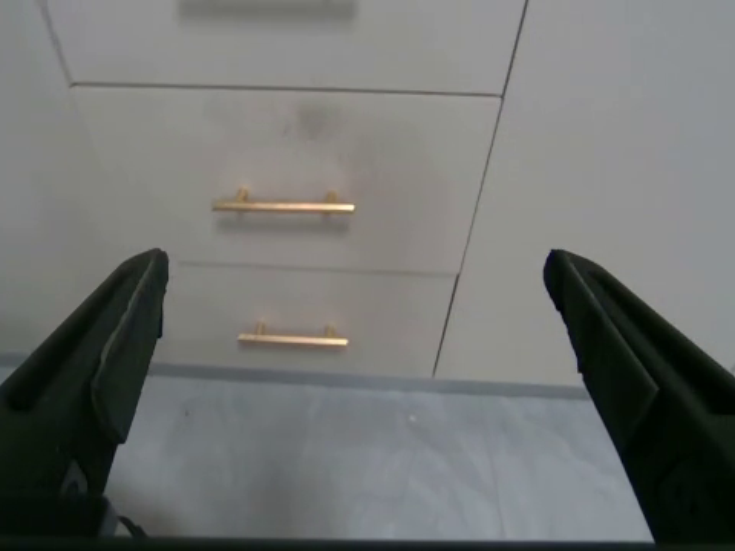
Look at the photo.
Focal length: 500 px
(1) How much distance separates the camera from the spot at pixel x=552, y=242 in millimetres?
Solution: 619 mm.
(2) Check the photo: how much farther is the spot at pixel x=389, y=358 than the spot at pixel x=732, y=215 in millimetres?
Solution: 205 mm.
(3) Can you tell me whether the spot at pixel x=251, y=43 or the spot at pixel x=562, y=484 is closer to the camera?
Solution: The spot at pixel x=251, y=43.
